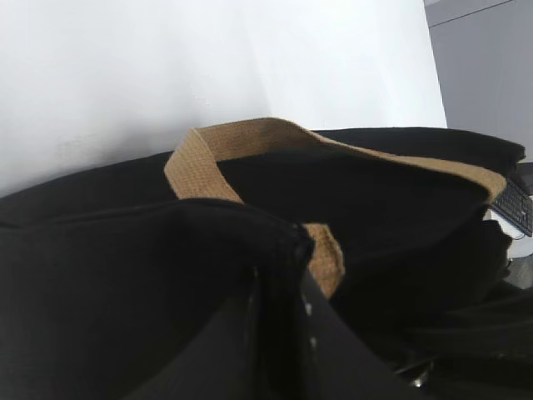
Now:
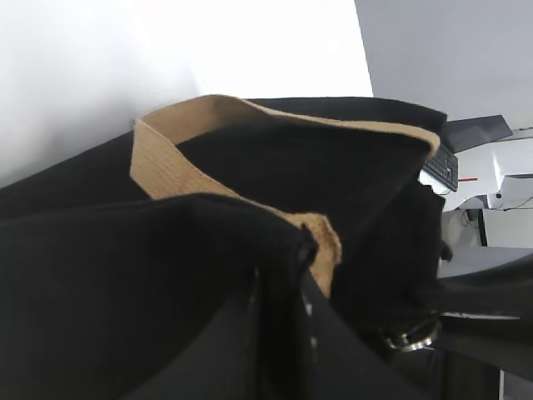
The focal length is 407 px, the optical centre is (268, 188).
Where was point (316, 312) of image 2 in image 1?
on the gripper
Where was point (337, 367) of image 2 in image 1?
on the gripper
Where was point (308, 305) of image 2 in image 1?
on the gripper
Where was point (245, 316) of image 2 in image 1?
on the gripper
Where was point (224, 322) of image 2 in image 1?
on the gripper
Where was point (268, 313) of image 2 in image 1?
on the gripper
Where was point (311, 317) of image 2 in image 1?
on the gripper
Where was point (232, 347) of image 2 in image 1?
on the gripper
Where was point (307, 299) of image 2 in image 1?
on the gripper
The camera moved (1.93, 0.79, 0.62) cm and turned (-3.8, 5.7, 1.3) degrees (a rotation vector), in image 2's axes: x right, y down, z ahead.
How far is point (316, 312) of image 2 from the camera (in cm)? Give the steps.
Match in image 1: it moves with the camera, so can't triangulate
Depth by eye ~ 8.1 cm
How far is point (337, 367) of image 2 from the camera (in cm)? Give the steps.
Match in image 1: it moves with the camera, so can't triangulate
Depth by eye ~ 7.1 cm
